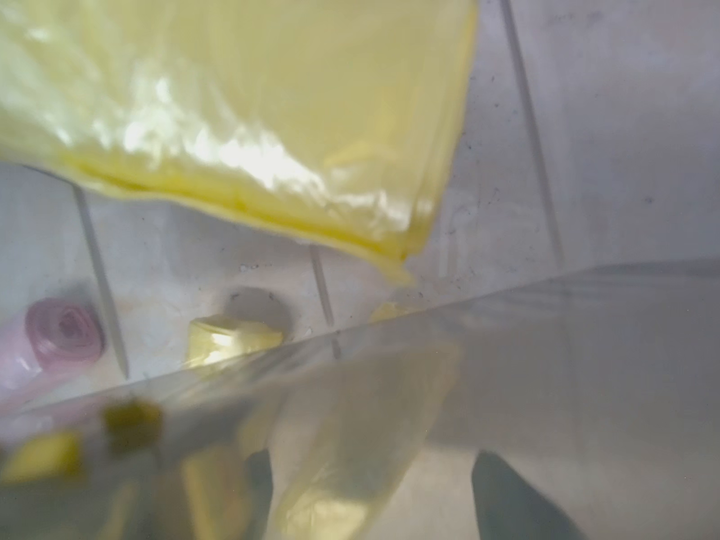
What lateral correction lines the TCP up with the pink roll? Use a full sentence.
The side-to-side move that centers the gripper on the pink roll is 15.3 cm left.
Along the approach direction, how far must the gripper still advance to reach the pink roll? Use a full sentence.
The fingertips would draw even with the pink roll after a forward move of 4.9 cm.
What is the vertical displacement of the pink roll from the gripper axis in the gripper frame? Use a full sentence.
In the gripper's frame, the pink roll sits relative to its pointing line, up or down, at 0.3 cm up.
